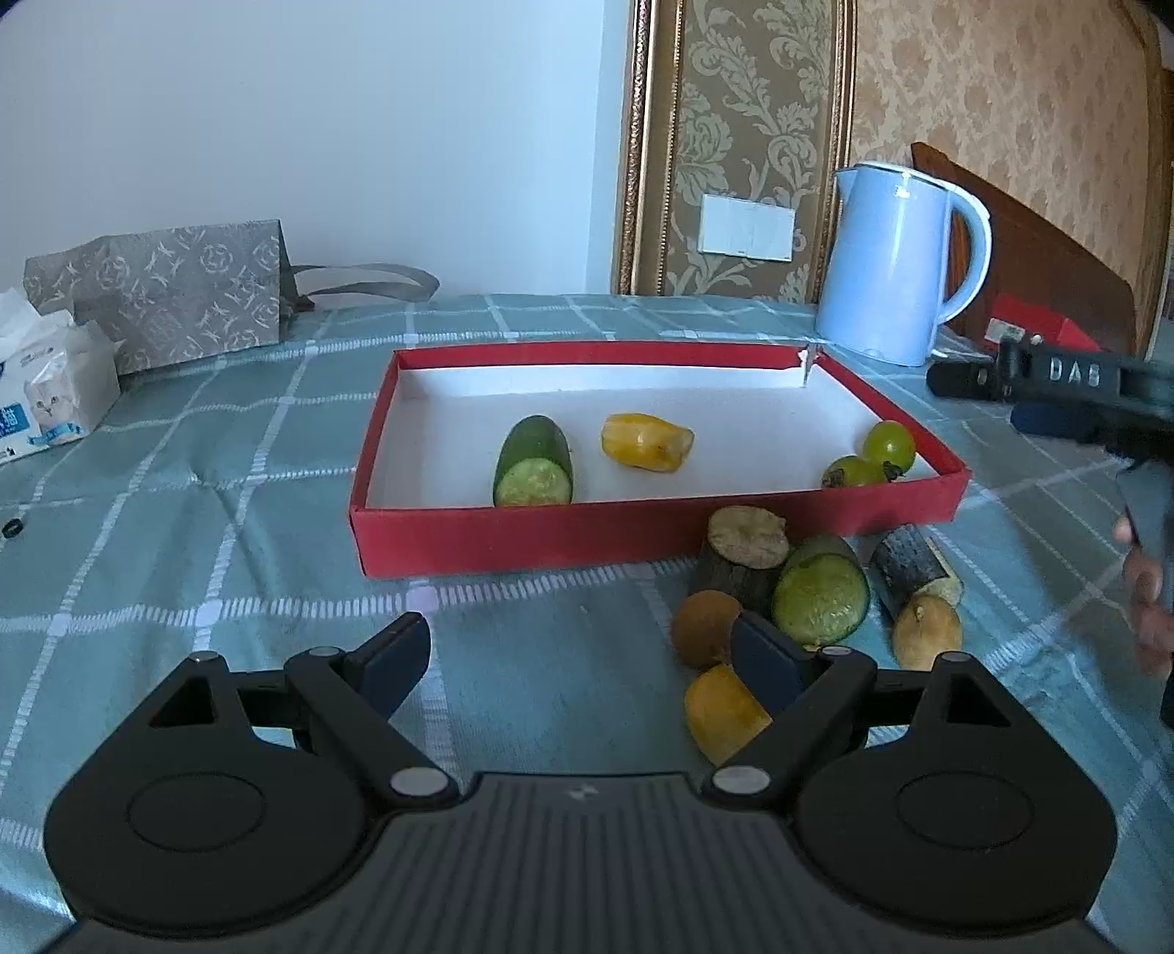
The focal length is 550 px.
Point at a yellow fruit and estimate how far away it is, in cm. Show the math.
Location: (646, 442)
Edges: (601, 433), (690, 450)
Span in pixels = sqrt((690 - 601)^2 + (450 - 433)^2) = 91 px
Physical span ≈ 4.8 cm
Depth = focal length * physical span / span in pixels = 550 * 4.8 / 91 = 29.0 cm
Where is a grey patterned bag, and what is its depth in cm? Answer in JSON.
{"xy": [189, 293], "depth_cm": 37.9}
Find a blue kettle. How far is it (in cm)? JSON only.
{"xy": [882, 306], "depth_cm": 53.2}
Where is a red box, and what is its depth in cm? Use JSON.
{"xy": [422, 514], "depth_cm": 19.2}
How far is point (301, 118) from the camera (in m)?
0.54
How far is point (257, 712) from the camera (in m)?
0.08
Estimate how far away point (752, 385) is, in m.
0.40
